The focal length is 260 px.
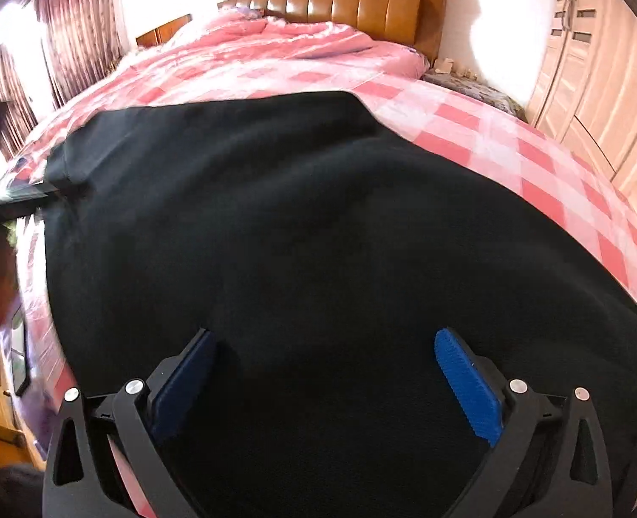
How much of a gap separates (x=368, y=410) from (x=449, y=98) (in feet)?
1.292

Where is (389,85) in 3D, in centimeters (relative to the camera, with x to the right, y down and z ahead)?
(10.1, -25.1, 30.9)

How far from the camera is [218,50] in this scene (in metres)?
0.733

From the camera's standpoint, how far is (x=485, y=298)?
4.26 inches

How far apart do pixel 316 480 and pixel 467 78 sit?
178.5 centimetres

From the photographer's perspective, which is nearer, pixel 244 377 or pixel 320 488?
pixel 320 488

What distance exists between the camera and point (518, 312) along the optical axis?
102 mm

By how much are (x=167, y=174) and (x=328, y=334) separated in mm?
173

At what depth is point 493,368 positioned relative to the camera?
0.070m

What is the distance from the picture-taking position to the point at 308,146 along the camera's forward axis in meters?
0.176

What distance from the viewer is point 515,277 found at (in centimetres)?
11.1

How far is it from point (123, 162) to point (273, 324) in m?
0.233

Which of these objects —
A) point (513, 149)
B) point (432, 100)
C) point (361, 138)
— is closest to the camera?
point (361, 138)

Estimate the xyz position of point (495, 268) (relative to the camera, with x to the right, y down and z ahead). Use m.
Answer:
(0.093, 0.005, 0.115)

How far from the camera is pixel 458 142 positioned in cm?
22.3

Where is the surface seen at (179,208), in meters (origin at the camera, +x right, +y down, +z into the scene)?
(-0.092, -0.033, 0.154)

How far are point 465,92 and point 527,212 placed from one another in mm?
1304

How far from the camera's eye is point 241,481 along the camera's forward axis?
0.075 meters

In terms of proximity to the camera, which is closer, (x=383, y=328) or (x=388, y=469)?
(x=388, y=469)

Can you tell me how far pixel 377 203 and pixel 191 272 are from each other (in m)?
0.109

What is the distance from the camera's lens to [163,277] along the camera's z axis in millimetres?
127

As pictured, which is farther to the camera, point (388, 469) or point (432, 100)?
point (432, 100)

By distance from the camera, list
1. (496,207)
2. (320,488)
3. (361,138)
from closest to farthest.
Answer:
1. (320,488)
2. (496,207)
3. (361,138)
